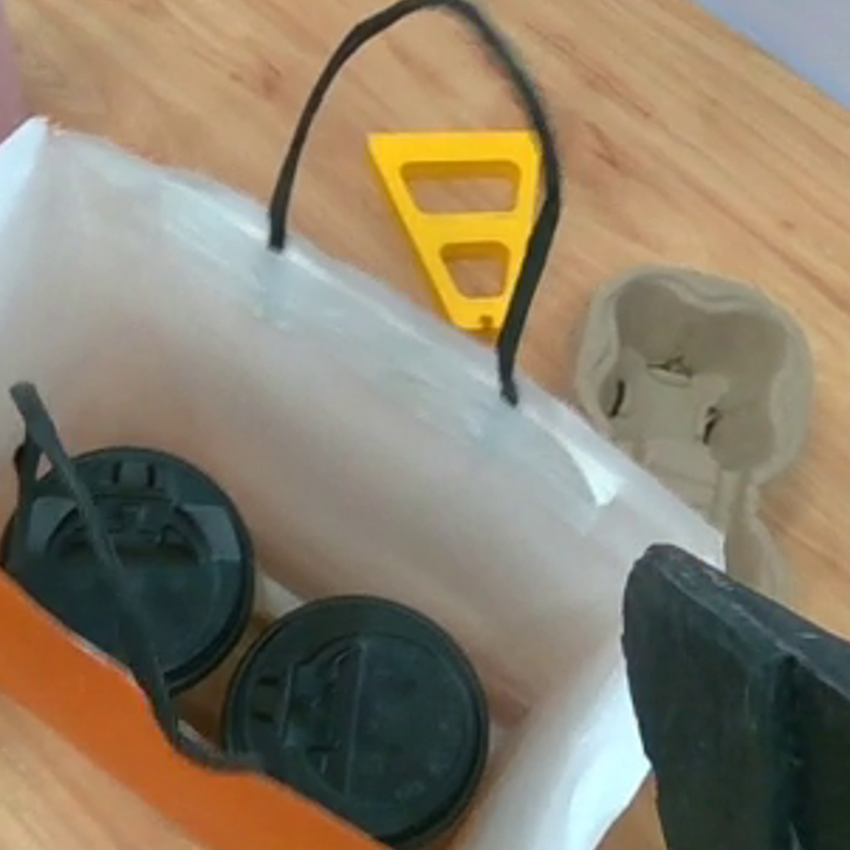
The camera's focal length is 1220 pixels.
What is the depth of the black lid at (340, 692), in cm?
40.5
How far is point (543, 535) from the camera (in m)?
0.35
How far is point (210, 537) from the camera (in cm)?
42.0
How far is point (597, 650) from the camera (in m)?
0.36
